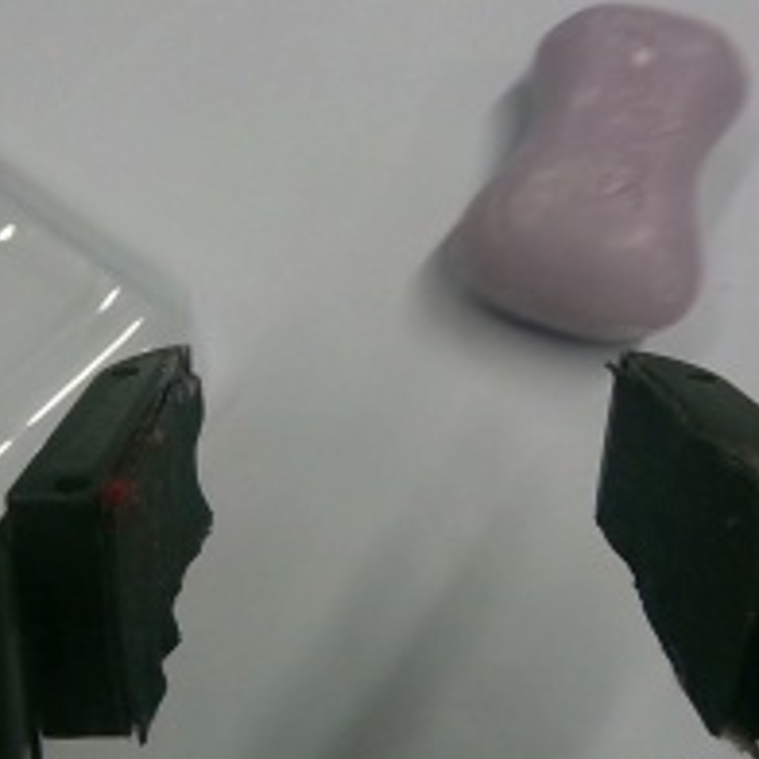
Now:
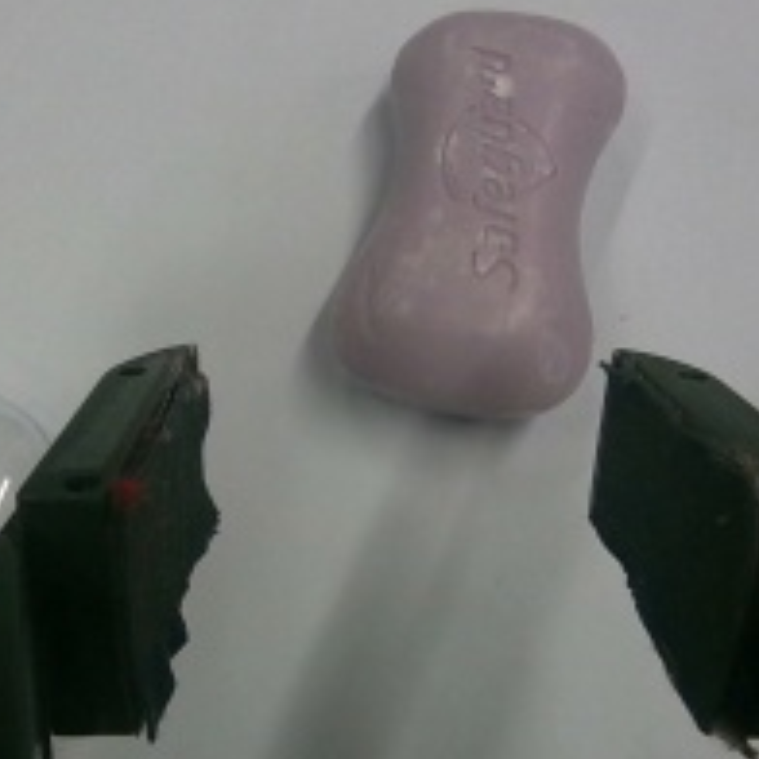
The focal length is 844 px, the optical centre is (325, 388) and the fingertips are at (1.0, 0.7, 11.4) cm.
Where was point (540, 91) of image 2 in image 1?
[675, 64]
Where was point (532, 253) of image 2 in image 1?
[657, 184]
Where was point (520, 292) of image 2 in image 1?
[643, 214]
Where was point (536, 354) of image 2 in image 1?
[650, 272]
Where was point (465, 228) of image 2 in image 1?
[597, 158]
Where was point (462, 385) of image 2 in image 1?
[578, 292]
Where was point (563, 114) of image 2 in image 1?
[695, 85]
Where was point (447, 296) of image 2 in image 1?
[574, 209]
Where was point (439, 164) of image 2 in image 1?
[578, 108]
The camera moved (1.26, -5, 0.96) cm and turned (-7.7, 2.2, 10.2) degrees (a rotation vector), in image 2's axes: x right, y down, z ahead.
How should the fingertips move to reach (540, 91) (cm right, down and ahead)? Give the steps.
Match in image 1: (675, 64)
Lens distortion: small
With the camera's turn undone = (675, 64) rotated by (7.7, -2.2, -10.2) degrees = (584, -127)
Shift in y = -127 - 91 = -218 px
Pixels from centre = -127 - 388 = -515 px
Depth = (focal length * move down - pixels from centre * move ahead) / shift = (844 * (-5) - (-515) * 0.96) / (-218) = (-4220 - (-494.4)) / (-218) = -3725.6 / (-218) = 17.1 cm
Right of the camera = (x - centre x) * depth / focal length = (540 - 325) * 17.1 / 844 = 4.4 cm
Down from the camera = (y - centre y) * depth / focal length = (91 - 388) * 17.1 / 844 = -6.0 cm
Offset = (right, down, depth) - fingertips = (4.4, -6.0, 17.1) - (1.0, 0.7, 11.4) = (3.4, -6.7, 5.7) cm
If I closed now, would that point be between the fingertips? no
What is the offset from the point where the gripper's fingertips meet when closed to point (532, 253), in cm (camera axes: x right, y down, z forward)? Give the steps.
Match in image 1: (657, 184)
Lens distortion: small
With the camera's turn undone = (657, 184) rotated by (7.7, -2.2, -10.2) degrees = (582, 8)
Shift in y = 8 - 253 = -245 px
Pixels from centre = 8 - 388 = -380 px
Depth = (focal length * move down - pixels from centre * move ahead) / shift = (844 * (-5) - (-380) * 0.96) / (-245) = (-4220 - (-364.8)) / (-245) = -3855.2 / (-245) = 15.7 cm
Right of the camera = (x - centre x) * depth / focal length = (532 - 325) * 15.7 / 844 = 3.9 cm
Down from the camera = (y - centre y) * depth / focal length = (253 - 388) * 15.7 / 844 = -2.5 cm
Offset = (right, down, depth) - fingertips = (3.9, -2.5, 15.7) - (1.0, 0.7, 11.4) = (2.9, -3.2, 4.3) cm
If I closed now, would that point be between the fingertips? no
